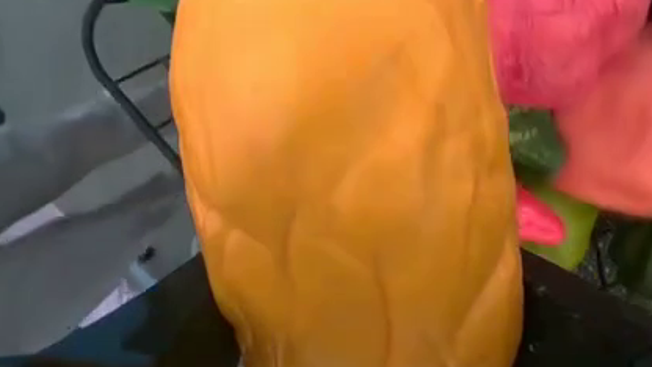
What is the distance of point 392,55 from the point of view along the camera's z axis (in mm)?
66

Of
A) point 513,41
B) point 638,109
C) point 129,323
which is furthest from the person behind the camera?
point 638,109

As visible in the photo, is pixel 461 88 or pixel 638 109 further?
pixel 638 109

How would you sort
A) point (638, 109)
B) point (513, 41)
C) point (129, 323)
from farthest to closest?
point (638, 109), point (513, 41), point (129, 323)

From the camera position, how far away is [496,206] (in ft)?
0.24

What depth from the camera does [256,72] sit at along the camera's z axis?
0.218 feet

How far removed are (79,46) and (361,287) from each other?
172.9 cm

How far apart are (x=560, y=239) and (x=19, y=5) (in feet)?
6.07

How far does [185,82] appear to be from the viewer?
0.07 m

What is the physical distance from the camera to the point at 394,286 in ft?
0.23

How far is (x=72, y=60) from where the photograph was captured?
1.59m

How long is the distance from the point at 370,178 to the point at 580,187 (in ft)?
0.47

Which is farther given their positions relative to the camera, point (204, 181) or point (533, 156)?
point (533, 156)

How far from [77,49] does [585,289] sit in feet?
5.75

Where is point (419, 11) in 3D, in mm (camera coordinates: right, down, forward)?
(12, -23, 66)

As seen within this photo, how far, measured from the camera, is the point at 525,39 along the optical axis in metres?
0.14

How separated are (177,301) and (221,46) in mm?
36

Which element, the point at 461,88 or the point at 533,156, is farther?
the point at 533,156

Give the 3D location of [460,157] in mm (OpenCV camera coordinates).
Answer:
(19, -4, 70)

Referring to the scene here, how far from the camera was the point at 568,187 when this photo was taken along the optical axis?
187 mm

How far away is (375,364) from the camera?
0.07 m

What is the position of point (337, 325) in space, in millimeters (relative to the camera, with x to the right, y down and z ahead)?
(2, 20, 74)

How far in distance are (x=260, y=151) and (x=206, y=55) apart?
0.02m
